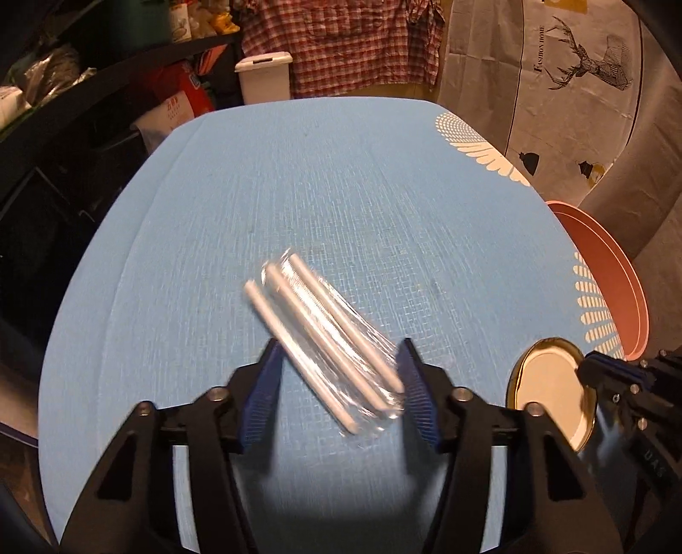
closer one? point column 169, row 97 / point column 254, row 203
Point column 254, row 203.

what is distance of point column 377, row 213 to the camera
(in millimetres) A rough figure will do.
Approx. 186 mm.

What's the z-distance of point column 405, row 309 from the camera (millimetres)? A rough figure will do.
Approx. 141 mm.

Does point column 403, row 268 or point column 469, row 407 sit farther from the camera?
Point column 403, row 268.

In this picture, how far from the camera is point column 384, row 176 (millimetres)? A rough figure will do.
Approx. 216 mm.

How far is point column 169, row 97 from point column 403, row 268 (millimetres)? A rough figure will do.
Approx. 634 mm.

